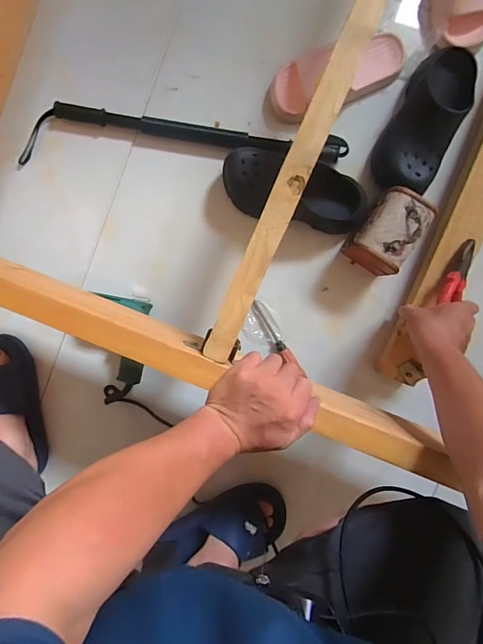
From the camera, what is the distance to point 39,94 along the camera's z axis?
62.7cm

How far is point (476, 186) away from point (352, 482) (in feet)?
1.946

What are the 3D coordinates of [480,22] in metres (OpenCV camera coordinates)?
(0.396, -0.501, 0.618)

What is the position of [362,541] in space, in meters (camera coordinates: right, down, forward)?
(0.137, 0.250, 0.435)

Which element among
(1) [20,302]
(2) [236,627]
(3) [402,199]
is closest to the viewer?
(2) [236,627]

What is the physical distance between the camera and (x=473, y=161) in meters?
0.638

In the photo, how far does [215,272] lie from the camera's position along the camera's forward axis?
0.712 metres

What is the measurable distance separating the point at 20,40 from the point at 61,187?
27.2 centimetres

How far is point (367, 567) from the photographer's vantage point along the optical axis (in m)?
0.409

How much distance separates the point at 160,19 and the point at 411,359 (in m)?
0.777

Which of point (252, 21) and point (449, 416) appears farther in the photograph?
point (252, 21)

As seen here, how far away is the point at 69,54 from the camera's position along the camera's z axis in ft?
2.059

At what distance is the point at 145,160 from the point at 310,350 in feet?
1.569

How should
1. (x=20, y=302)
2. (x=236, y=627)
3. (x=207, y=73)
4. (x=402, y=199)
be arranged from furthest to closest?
(x=207, y=73)
(x=402, y=199)
(x=20, y=302)
(x=236, y=627)

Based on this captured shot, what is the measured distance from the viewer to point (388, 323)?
0.711 m

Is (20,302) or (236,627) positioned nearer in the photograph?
(236,627)

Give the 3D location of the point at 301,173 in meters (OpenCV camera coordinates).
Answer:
(0.071, -0.179, 0.435)

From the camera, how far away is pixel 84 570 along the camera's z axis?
0.740 feet

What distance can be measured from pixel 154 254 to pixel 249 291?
32.9 cm

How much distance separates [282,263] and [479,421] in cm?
39.7

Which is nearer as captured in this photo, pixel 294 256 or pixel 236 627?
pixel 236 627

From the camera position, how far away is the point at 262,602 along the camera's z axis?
0.989ft

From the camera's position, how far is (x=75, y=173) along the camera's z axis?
694 mm
